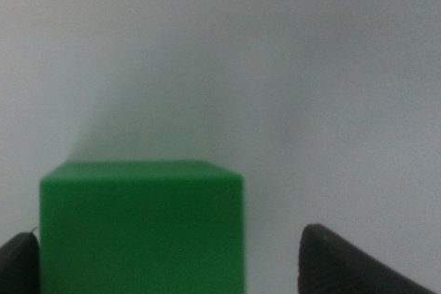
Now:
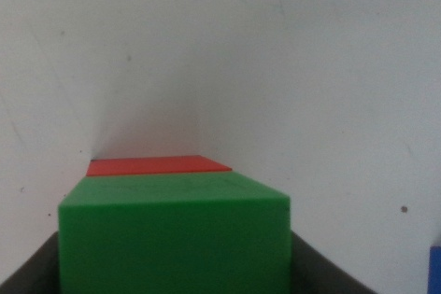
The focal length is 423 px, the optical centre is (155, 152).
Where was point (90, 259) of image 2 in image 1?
moved
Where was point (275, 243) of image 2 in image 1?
on the gripper
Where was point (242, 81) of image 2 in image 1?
out of view
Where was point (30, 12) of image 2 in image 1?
out of view
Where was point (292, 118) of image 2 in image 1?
out of view
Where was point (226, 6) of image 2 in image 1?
out of view
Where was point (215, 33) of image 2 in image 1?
out of view
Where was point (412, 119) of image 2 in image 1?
out of view
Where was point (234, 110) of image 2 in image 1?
out of view
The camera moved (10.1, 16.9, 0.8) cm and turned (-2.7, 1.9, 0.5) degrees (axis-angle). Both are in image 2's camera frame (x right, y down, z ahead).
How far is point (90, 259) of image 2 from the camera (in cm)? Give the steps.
In image 1: it moved, so can't triangulate
Depth by eye ~ 9.2 cm
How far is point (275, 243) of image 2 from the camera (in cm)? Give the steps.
In image 1: it moves with the camera, so can't triangulate
Depth by eye ~ 10.2 cm
